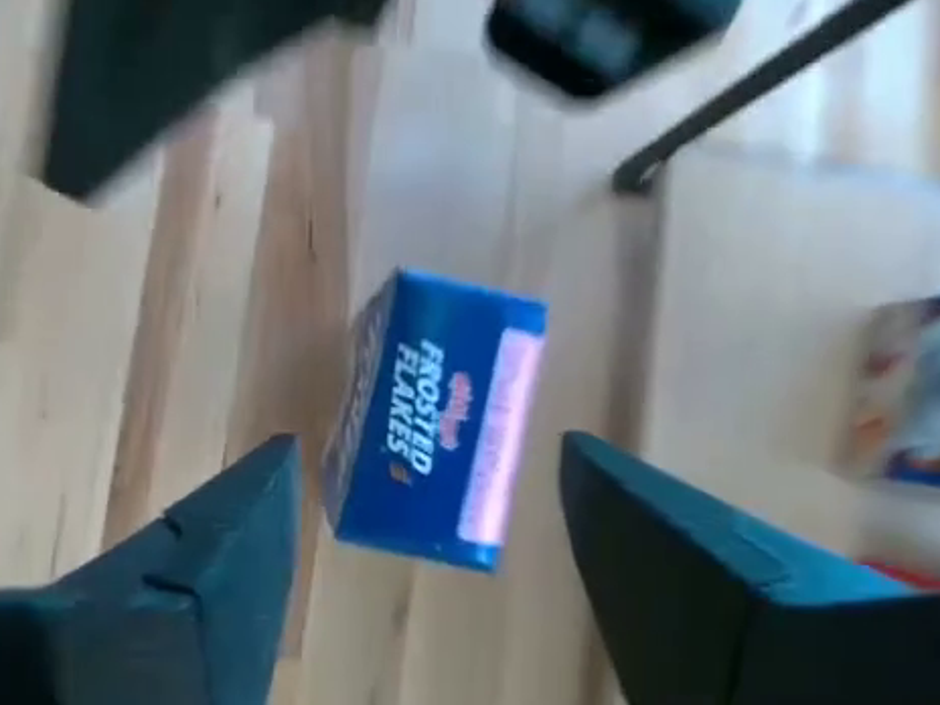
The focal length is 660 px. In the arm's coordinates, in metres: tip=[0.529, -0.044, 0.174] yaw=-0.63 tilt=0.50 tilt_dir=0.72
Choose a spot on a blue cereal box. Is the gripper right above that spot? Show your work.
Blue cereal box: pixel (438, 422)
Going straight down, the gripper lands at: (396, 449)
Error right in the image ≈ 0.011 m
Error up in the image ≈ 0.007 m
Image right, in the arm's axes = (cos(yaw), sin(yaw)) = (cos(-0.63), sin(-0.63)) = (0.808, -0.589)
Image up, in the arm's axes = (-sin(yaw), cos(yaw)) = (0.589, 0.808)
Move = error right × image right + error up × image up = 0.011 × (0.808, -0.589) + 0.007 × (0.589, 0.808) = (0.013, -0.001) m
Goal = tip + move = (0.529, -0.044) + (0.013, -0.001) = (0.542, -0.045) m
Length of the move = √(0.013² + (-0.001)²) = 0.013 m
Lined up (within 0.02 m)? 0.013 < 0.02, so yes
